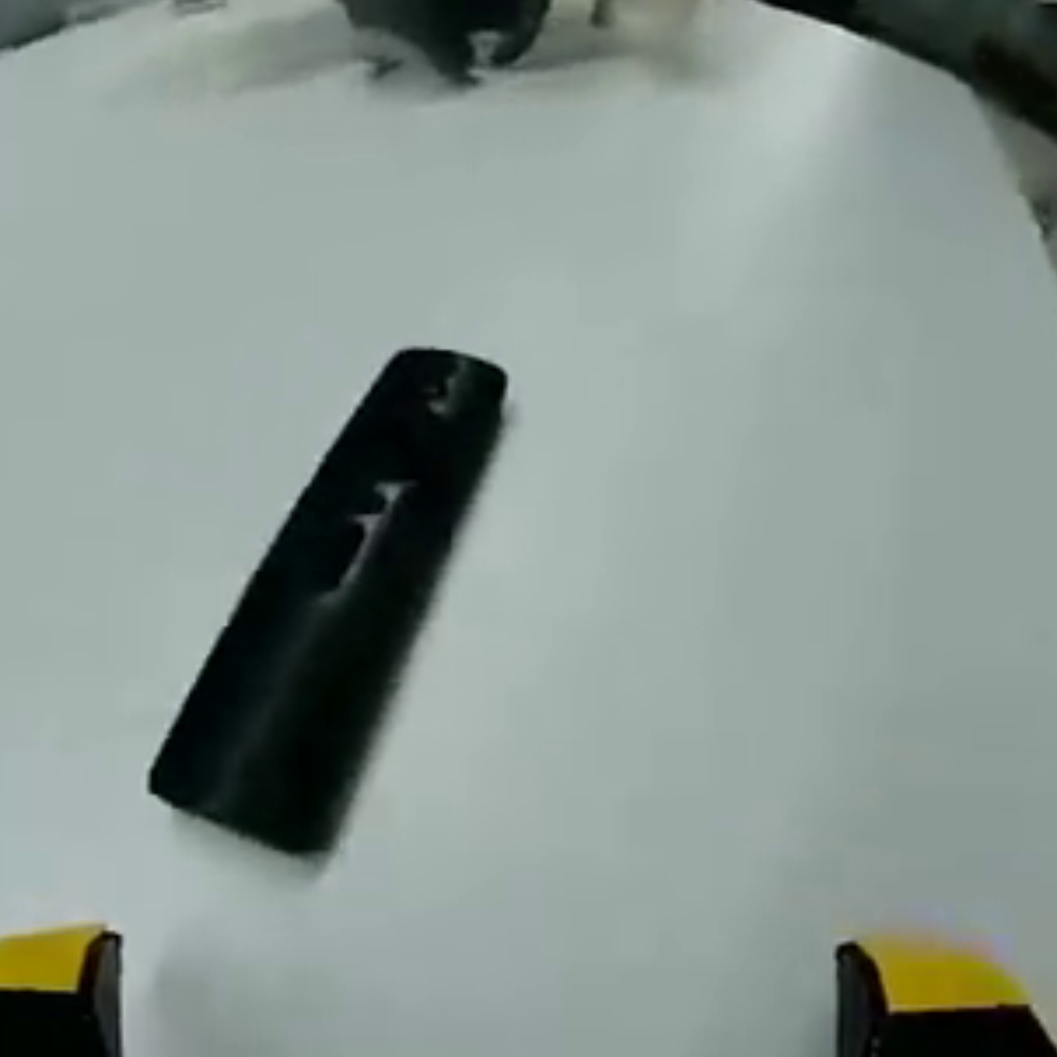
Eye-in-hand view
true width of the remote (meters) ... 0.044
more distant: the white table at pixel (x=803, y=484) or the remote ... white table
